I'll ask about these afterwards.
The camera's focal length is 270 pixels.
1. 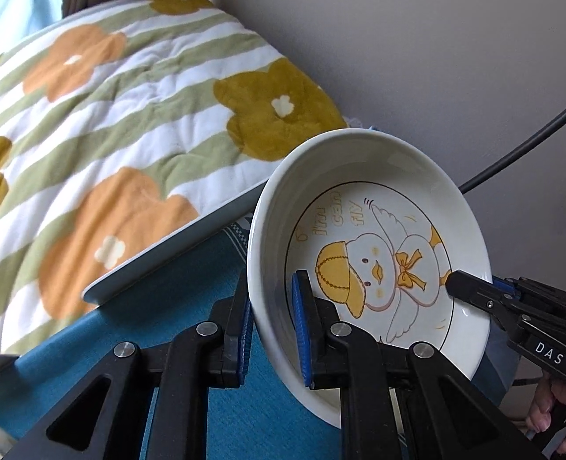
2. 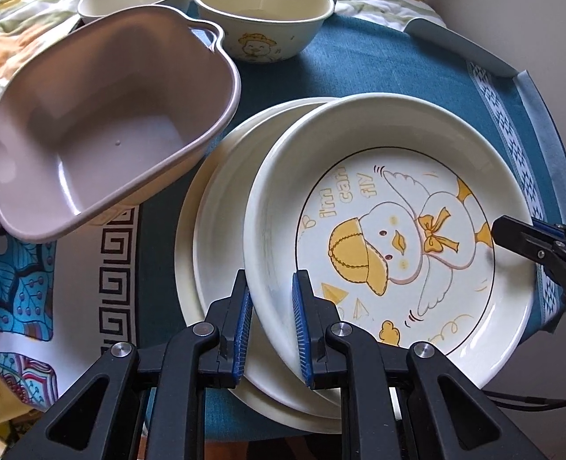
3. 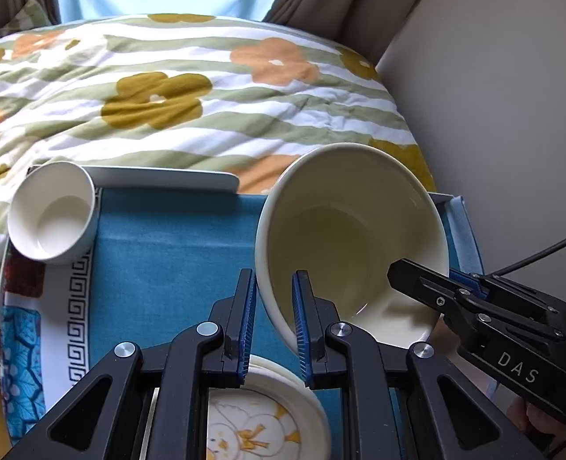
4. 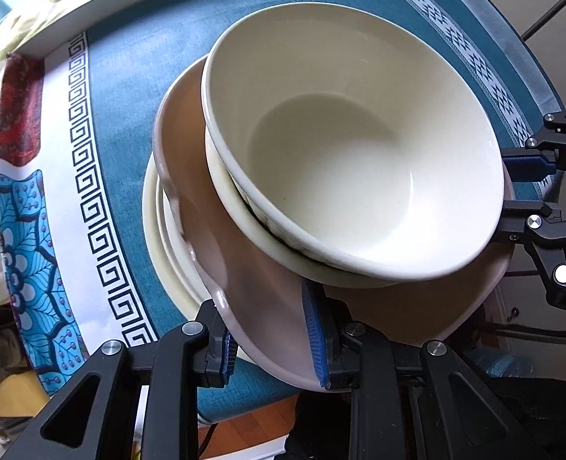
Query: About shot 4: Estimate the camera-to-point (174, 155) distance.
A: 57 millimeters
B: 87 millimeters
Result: B
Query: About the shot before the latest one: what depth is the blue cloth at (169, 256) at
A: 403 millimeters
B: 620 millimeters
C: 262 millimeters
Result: C
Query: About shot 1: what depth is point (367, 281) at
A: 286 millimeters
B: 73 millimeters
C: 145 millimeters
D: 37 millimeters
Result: C
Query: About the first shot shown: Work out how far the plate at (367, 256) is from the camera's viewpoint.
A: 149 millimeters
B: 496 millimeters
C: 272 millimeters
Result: A
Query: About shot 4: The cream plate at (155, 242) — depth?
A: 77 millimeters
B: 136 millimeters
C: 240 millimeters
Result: B
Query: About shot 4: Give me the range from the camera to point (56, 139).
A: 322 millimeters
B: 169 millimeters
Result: B
